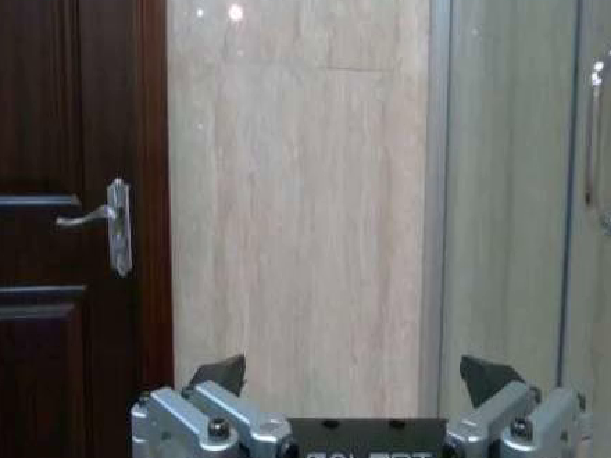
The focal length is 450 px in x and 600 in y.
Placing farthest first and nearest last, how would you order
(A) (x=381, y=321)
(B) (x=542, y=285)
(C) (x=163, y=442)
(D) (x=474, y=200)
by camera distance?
1. (A) (x=381, y=321)
2. (D) (x=474, y=200)
3. (B) (x=542, y=285)
4. (C) (x=163, y=442)

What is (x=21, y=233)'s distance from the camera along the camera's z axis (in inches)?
38.10

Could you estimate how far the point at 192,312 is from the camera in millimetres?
927

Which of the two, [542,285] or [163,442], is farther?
[542,285]

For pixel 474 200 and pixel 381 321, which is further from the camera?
pixel 381 321

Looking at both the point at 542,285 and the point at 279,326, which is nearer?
the point at 542,285

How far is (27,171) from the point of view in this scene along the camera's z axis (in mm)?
958

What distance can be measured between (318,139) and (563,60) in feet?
1.56

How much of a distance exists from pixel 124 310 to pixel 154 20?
469mm

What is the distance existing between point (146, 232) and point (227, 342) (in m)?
0.23

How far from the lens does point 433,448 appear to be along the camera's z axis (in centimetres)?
14.2

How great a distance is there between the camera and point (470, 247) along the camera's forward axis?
2.865 ft

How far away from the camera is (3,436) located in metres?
1.00

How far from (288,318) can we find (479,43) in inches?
22.87

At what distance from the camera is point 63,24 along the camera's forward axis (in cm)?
93.9

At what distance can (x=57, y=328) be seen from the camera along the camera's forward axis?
995mm

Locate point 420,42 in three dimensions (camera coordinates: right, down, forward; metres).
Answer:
(0.248, -0.301, 0.941)

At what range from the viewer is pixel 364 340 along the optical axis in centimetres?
99.4

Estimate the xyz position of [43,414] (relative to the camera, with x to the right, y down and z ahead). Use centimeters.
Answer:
(-56.7, 30.2, 100.8)

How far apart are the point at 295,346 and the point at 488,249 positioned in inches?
16.74

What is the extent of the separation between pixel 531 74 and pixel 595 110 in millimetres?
165

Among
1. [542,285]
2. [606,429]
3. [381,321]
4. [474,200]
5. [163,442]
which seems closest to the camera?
[163,442]

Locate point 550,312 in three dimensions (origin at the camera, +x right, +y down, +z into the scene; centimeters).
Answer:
(34.9, 8.9, 61.4)
